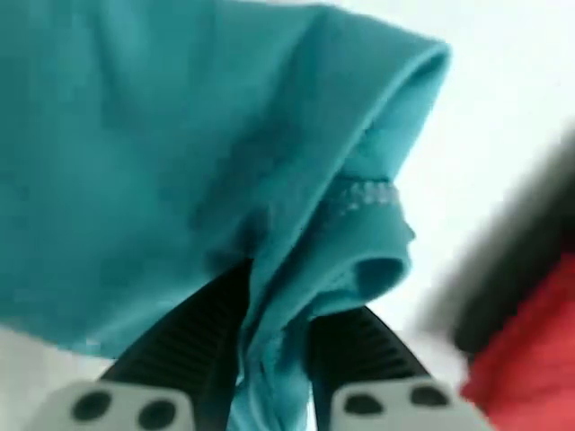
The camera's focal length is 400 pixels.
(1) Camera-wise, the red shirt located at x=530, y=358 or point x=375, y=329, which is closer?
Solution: Point x=375, y=329.
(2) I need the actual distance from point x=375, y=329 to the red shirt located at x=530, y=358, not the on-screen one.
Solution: 8.2cm.
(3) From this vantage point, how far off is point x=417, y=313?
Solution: 18.4cm.
